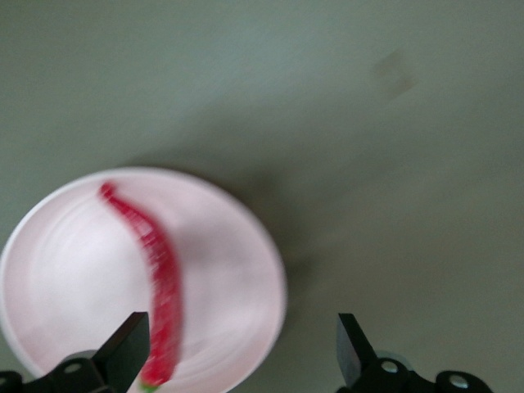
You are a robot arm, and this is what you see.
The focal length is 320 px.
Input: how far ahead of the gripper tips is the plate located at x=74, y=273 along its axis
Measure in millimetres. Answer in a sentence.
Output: Looking down the gripper's axis, the fingertips are behind the plate located at x=74, y=273 by 78 mm.
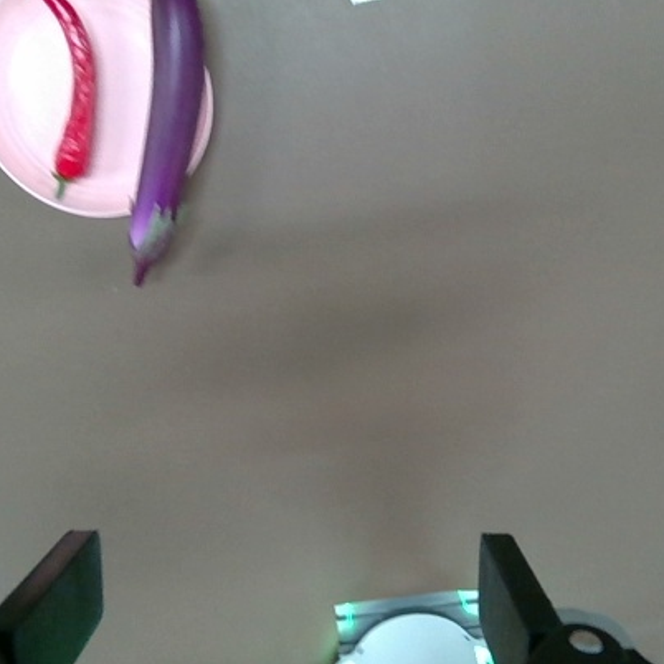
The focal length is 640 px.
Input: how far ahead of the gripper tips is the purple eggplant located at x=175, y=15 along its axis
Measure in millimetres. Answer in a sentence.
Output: Looking down the gripper's axis, the fingertips are behind the purple eggplant located at x=175, y=15 by 335 mm.
